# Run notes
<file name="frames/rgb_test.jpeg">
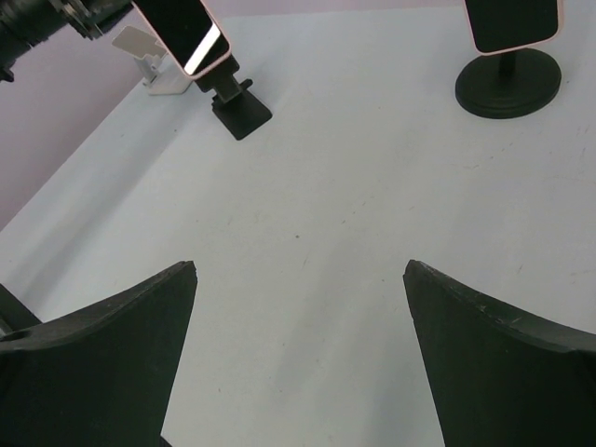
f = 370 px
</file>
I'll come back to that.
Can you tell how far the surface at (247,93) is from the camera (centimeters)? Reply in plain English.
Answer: That's 61.2 centimetres.
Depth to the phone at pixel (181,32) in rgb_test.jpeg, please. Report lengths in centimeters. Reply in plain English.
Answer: Close to 49.6 centimetres.
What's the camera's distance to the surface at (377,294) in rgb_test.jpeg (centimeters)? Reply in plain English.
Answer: It's about 35.7 centimetres away.
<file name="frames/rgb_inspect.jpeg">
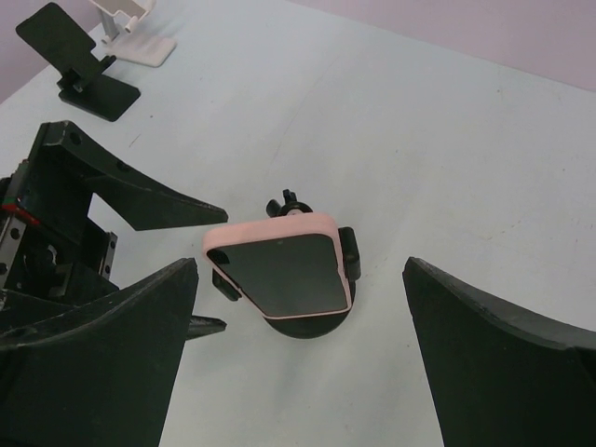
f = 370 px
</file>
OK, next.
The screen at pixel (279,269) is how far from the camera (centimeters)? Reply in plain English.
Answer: It's about 22.4 centimetres away.
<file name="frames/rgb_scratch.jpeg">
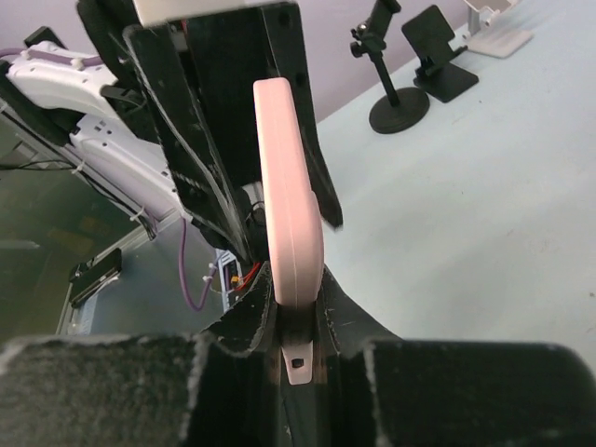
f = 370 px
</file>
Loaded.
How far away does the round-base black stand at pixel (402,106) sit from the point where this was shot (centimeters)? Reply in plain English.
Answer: About 66.8 centimetres.
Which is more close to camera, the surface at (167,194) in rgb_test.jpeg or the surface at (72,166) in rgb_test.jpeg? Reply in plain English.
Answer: That would be the surface at (167,194) in rgb_test.jpeg.
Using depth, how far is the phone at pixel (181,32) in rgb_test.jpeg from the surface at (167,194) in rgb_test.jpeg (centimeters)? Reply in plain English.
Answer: Roughly 23.0 centimetres.
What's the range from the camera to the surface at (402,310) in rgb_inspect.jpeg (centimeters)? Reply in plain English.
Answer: I'd say 39.5 centimetres.
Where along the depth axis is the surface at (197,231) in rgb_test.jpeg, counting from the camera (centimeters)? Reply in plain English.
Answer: The depth is 49.1 centimetres.
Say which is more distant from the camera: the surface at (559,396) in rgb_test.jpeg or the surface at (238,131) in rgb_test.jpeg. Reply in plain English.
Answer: The surface at (238,131) in rgb_test.jpeg, by depth.
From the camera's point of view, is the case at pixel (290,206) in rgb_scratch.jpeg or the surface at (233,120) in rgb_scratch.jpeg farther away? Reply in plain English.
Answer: Farther: the surface at (233,120) in rgb_scratch.jpeg
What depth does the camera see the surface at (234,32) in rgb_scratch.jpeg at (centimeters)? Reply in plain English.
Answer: Approximately 19.3 centimetres.
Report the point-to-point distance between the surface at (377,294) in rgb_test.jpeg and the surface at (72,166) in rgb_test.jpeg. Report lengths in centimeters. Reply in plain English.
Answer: 66.0 centimetres
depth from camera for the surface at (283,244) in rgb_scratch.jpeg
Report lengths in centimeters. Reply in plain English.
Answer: It's 8.5 centimetres away.
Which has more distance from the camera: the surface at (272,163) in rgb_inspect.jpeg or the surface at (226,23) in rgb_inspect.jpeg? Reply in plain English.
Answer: Looks like the surface at (226,23) in rgb_inspect.jpeg.
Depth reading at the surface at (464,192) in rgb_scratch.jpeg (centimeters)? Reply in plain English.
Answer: I'd say 50.0 centimetres.
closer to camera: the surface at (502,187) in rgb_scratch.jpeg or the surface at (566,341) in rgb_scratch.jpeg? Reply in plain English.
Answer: It's the surface at (566,341) in rgb_scratch.jpeg.
